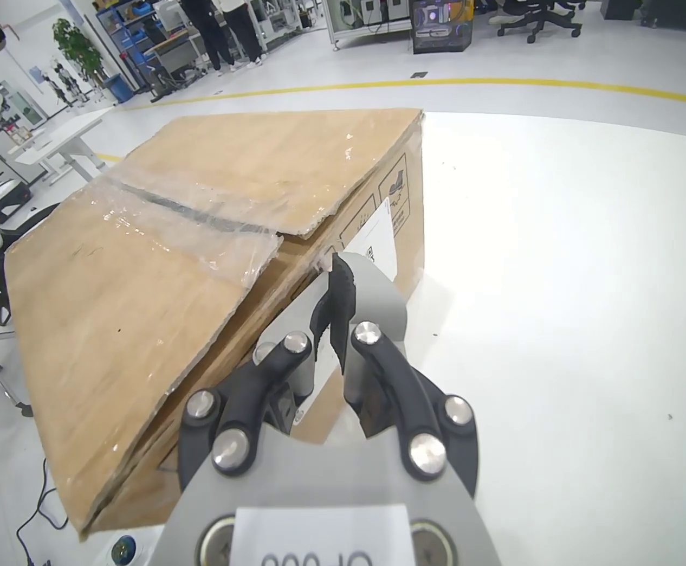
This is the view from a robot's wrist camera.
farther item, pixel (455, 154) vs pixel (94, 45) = Pixel (94, 45)
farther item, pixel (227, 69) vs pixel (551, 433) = Pixel (227, 69)
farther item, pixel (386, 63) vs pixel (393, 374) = Pixel (386, 63)
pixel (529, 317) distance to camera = 8.9 in
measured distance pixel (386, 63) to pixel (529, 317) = 115.4 in
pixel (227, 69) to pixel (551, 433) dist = 217.2 in
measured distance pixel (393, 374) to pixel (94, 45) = 266.1 in
